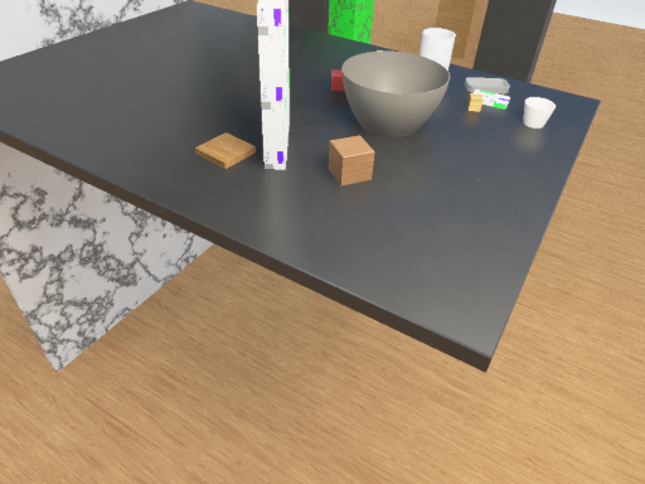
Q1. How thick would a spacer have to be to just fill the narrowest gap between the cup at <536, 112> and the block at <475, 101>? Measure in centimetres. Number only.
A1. 7.7

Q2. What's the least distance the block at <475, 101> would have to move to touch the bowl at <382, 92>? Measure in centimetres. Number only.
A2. 9.8

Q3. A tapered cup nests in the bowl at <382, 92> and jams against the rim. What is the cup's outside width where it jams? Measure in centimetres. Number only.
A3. 18.7

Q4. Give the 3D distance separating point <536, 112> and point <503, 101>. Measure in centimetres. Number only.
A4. 10.1

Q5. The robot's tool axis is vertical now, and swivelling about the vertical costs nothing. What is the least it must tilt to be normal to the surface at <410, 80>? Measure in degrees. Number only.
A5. 70

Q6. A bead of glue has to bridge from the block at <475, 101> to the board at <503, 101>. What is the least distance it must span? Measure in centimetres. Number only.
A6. 1.8

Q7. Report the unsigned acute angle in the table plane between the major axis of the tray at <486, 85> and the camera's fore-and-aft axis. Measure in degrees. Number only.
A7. 89

